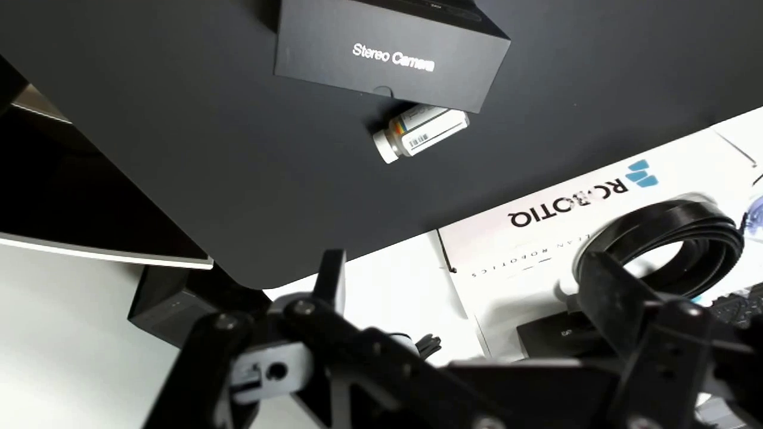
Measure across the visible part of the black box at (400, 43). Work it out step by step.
True size ≈ 20.2 cm
Opposite edges: (279, 23), (502, 61)
Apparent size = √((502 − 279)² + (61 − 23)²) = 226 px
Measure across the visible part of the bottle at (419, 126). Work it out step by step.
True size ≈ 4.8 cm
Opposite edges: (410, 109), (429, 146)
Apparent size = √((429 − 410)² + (146 − 109)²) = 42 px
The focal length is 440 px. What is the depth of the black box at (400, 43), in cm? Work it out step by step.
Distance = focal length × true size ÷ apparent size = 440 × 20.2 ÷ 226 = 39.3 cm
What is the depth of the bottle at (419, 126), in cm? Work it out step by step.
Distance = focal length × true size ÷ apparent size = 440 × 4.8 ÷ 42 = 50.3 cm
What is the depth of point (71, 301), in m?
1.199
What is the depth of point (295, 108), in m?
0.514
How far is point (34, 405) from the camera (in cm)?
100.6
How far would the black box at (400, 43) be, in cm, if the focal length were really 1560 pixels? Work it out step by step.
Distance = focal length × true size ÷ apparent size = 1560 × 20.2 ÷ 226 = 139.4 cm
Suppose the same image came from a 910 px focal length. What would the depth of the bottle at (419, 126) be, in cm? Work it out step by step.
Distance = focal length × true size ÷ apparent size = 910 × 4.8 ÷ 42 = 104.0 cm
